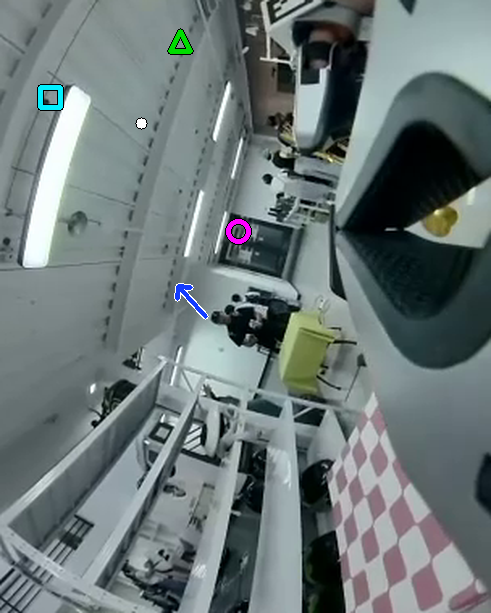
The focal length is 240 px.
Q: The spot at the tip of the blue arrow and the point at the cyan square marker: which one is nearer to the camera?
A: The point at the cyan square marker is closest.
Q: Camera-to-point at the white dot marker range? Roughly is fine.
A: It's roughly 7 ft from the lens.
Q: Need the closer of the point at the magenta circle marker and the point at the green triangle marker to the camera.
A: That's the point at the green triangle marker.
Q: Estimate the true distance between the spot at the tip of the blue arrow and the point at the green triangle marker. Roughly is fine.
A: approx 14 ft
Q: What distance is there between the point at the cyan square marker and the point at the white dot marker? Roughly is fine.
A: It comes to 4 ft.
